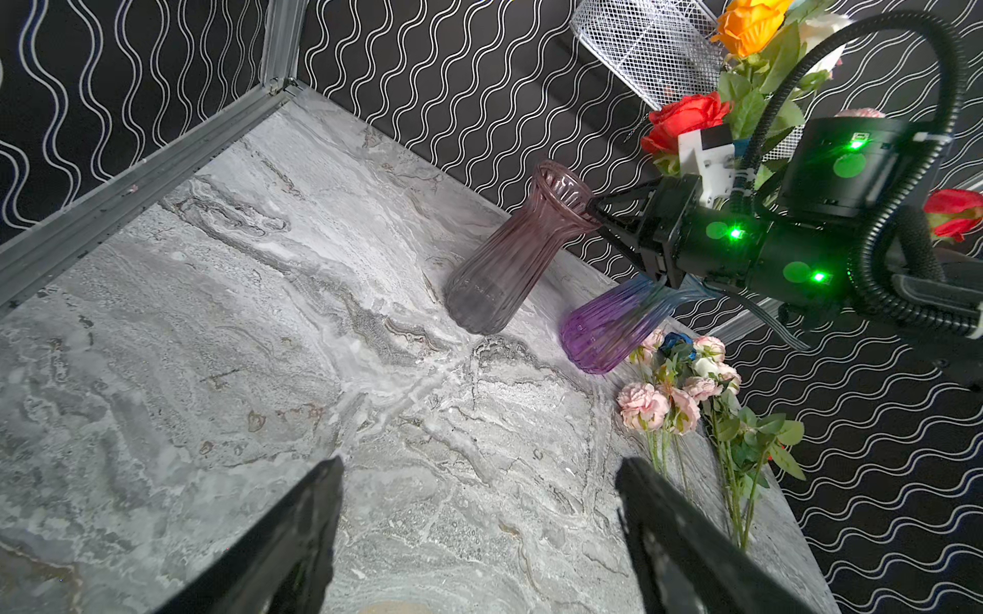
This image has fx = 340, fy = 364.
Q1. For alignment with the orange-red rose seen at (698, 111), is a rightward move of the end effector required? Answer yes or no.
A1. yes

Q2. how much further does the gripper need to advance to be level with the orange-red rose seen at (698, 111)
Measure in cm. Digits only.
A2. 32.7

